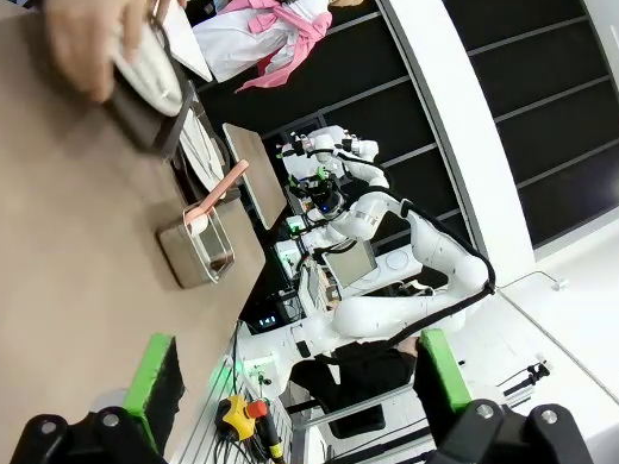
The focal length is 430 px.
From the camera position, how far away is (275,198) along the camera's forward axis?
2.725m

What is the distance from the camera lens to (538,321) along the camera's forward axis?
12.298ft

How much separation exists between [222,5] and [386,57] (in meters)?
2.738

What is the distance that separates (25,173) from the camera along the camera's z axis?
0.375 meters

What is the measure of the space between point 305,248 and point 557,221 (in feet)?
12.331

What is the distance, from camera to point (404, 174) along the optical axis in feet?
16.135

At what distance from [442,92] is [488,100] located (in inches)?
21.37

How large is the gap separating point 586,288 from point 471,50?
2.826m

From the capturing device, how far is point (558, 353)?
320.3 centimetres

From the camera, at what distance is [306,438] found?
4.294 ft

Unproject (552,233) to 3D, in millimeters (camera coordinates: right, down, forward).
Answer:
(2917, 35, 4620)

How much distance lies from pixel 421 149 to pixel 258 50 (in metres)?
3.212

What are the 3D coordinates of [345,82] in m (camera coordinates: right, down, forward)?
(0.424, -1.705, 4.734)

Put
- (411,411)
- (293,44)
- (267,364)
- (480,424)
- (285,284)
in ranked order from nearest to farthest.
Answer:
(480,424) → (267,364) → (293,44) → (285,284) → (411,411)

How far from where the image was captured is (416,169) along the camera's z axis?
4.889 metres

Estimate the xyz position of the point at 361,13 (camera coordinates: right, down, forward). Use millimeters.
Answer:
(617, -2515, 4535)

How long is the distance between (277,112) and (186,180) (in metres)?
4.259

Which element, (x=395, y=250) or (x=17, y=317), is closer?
(x=17, y=317)

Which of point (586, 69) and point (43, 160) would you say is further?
point (586, 69)

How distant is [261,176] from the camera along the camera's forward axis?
98.25 inches

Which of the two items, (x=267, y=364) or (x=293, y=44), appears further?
(x=293, y=44)

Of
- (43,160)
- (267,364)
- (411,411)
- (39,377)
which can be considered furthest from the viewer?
(411,411)

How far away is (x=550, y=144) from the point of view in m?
4.413
